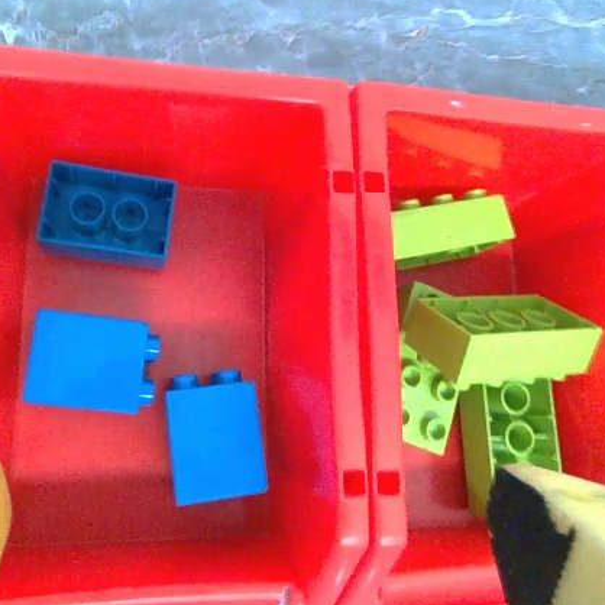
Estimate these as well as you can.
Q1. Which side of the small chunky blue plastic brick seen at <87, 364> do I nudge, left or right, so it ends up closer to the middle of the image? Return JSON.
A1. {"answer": "left"}

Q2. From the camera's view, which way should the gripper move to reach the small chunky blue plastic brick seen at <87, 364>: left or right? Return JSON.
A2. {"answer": "left"}

